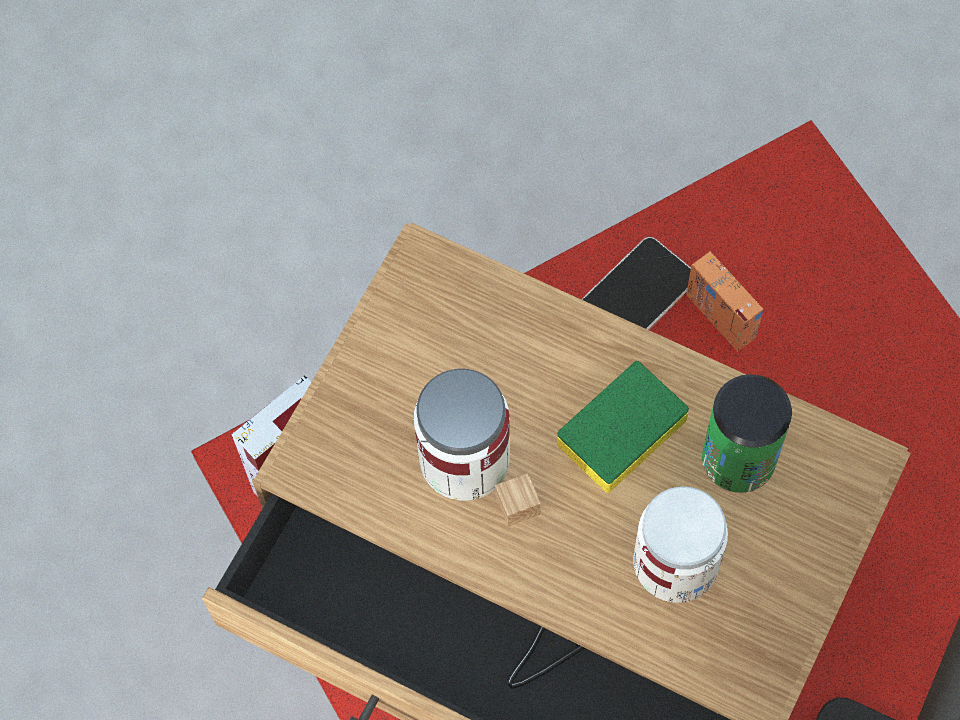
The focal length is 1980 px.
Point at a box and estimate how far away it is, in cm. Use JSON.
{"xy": [724, 301], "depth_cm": 208.4}
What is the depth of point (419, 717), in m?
1.729
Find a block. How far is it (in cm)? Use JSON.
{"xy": [518, 499], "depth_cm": 172.6}
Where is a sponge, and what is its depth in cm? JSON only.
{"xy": [622, 426], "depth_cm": 175.2}
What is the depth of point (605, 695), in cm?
178.5
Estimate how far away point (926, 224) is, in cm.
288.1
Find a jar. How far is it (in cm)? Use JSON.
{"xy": [680, 544], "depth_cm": 162.9}
